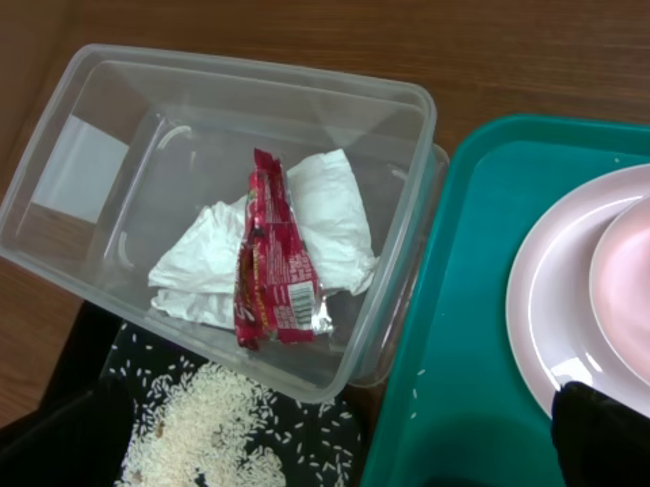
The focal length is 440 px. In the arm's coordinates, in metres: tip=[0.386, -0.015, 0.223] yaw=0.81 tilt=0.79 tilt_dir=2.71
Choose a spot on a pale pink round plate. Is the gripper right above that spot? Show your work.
Pale pink round plate: at (562, 351)
Where the gripper would land: (446, 381)
Offset right in the picture ≈ 0.073 m
Offset up in the picture ≈ 0.019 m
Picture right, in the arm's axes = (cos(yaw), sin(yaw)) = (cos(0.81), sin(0.81)) = (0.689, 0.724)
Picture up, in the arm's axes = (-sin(yaw), cos(yaw)) = (-0.724, 0.689)
Move = offset right · picture right + offset up · picture up = 0.073 · (0.689, 0.724) + 0.019 · (-0.724, 0.689) = (0.037, 0.066) m
Target = tip + move = (0.386, -0.015) + (0.037, 0.066) = (0.423, 0.051) m
Length of the move = √(0.037² + 0.066²) = 0.076 m
Lined up (within 0.02 m)? 0.076 ≥ 0.02, so no
